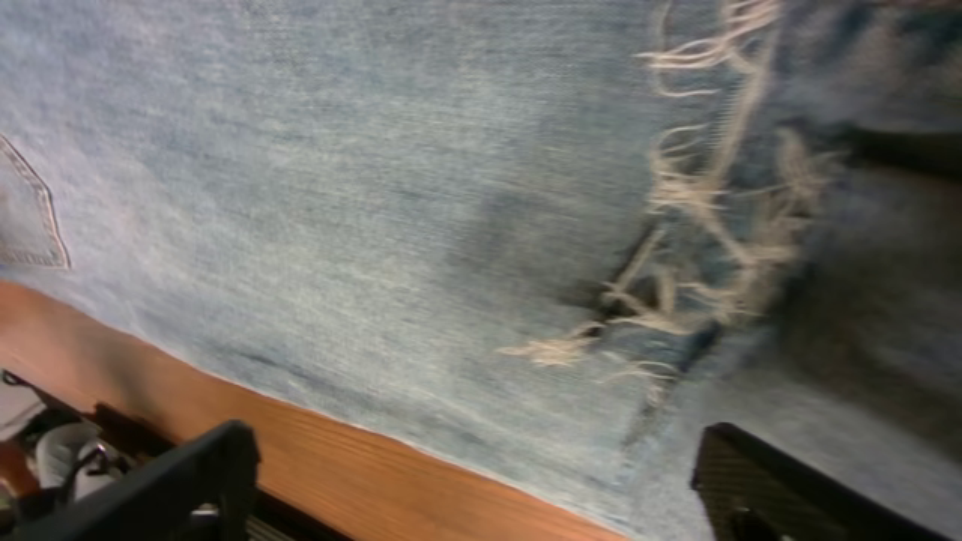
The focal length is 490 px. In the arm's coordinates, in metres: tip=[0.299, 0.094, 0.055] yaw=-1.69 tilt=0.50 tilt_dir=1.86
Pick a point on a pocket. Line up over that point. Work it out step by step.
Pocket: pixel (32, 245)
Where the gripper would land: (572, 283)
Offset right in the picture ≈ -0.364 m
Offset up in the picture ≈ -0.095 m, ignoring height (the point only appears above the landing spot because of the viewpoint)
Picture right, in the arm's axes = (cos(yaw), sin(yaw)) = (cos(-1.69), sin(-1.69)) = (-0.119, -0.993)
Picture up, in the arm's axes = (-sin(yaw), cos(yaw)) = (0.993, -0.119)
Move = offset right × picture right + offset up × picture up = -0.364 × (-0.119, -0.993) + (-0.095) × (0.993, -0.119) = (-0.051, 0.373) m
Goal = tip + move = (0.299, 0.094) + (-0.051, 0.373) = (0.248, 0.467) m
Length of the move = √((-0.051)² + 0.373²) = 0.376 m
Lined up to begin with (within 0.02 m)? 0.376 ≥ 0.02, so no
